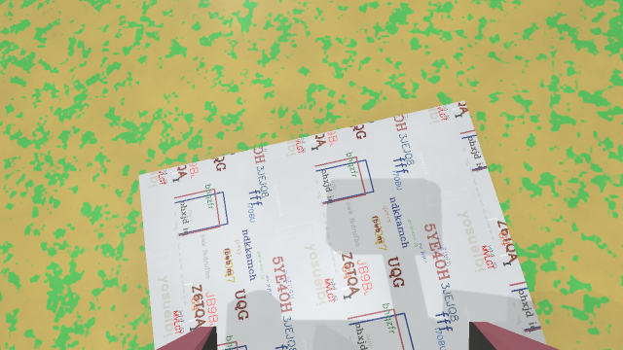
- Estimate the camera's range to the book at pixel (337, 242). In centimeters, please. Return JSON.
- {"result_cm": 25.0}
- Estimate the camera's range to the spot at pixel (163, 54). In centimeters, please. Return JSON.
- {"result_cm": 32.2}
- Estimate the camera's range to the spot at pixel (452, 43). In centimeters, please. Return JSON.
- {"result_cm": 29.9}
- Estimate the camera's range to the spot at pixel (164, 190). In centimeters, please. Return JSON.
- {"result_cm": 27.1}
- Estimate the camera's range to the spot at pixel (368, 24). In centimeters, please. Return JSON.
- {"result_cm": 31.0}
